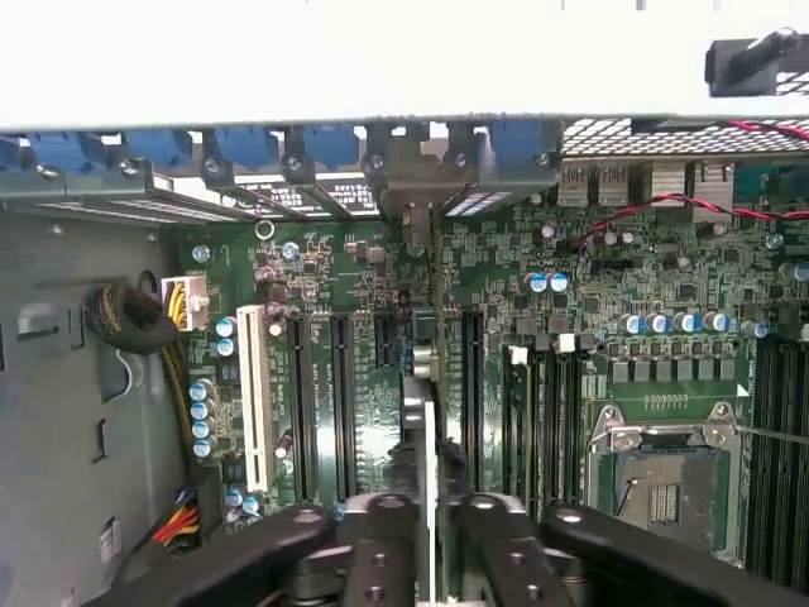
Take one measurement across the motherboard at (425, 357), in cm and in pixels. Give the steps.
Real span: about 27.5 cm
Edge pixels: (189, 341), (756, 380)
Span in the image = sqrt((756 - 189)^2 + (380 - 341)^2) = 568 px
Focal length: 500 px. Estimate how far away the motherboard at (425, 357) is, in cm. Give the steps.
Depth = focal length * real span / span in the image = 500 * 27.5 / 568 = 24.2 cm
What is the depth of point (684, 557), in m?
0.086
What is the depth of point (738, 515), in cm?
24.7
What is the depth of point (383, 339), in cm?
23.3
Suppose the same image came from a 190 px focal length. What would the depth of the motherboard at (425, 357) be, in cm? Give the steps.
Depth = focal length * real span / span in the image = 190 * 27.5 / 568 = 9.2 cm
